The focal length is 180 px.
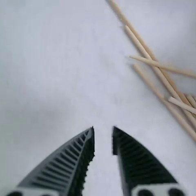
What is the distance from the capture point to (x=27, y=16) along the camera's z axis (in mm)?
259

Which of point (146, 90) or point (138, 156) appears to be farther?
point (146, 90)

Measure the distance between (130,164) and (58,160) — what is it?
0.123 ft

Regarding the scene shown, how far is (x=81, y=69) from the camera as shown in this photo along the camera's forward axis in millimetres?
235

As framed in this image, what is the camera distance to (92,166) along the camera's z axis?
220 mm

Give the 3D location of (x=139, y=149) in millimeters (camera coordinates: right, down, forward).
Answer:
(24, 29, 104)

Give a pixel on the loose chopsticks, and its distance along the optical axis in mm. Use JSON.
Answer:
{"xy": [181, 104], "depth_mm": 207}

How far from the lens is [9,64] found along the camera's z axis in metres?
0.26

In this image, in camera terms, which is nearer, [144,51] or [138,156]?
[138,156]

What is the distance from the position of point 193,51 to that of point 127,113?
0.347ft

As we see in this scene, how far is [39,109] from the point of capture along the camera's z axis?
9.44 inches

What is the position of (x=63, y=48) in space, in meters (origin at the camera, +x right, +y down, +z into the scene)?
(-0.045, -0.064, 0.243)

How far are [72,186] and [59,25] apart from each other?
0.22 meters

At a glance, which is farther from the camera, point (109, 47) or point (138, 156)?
point (109, 47)

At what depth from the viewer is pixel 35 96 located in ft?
0.80

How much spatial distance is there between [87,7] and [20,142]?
195 mm

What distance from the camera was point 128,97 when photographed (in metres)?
0.22

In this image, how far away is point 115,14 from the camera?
236 millimetres
